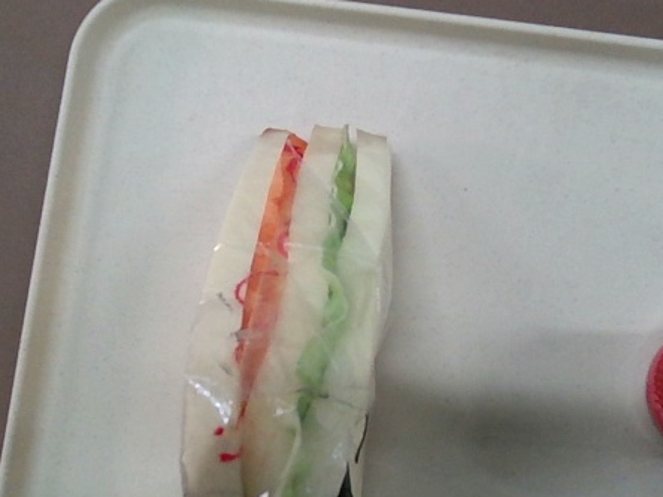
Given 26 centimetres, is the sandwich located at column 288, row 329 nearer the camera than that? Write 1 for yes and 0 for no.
1
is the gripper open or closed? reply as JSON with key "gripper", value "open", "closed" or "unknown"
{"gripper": "unknown"}
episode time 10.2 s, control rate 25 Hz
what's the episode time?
10.2 s
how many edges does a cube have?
12 edges
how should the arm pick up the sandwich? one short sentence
Grip it gently across its sides so it doesn't get squashed.
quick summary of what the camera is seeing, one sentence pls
A sandwich with orange and green fillings in clear wrap lies on a pale tray, with part of a red object at the right edge.
